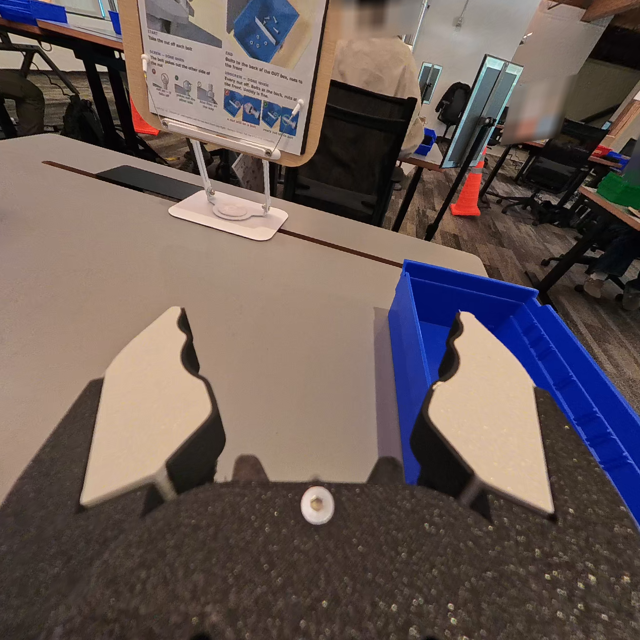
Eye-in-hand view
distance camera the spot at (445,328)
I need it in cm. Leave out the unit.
46.1

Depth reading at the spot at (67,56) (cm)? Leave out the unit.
420.1

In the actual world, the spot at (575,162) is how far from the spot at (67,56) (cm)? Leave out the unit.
729.0

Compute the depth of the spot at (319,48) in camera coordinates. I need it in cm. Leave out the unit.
39.4

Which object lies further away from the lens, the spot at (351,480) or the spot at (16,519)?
spot at (351,480)

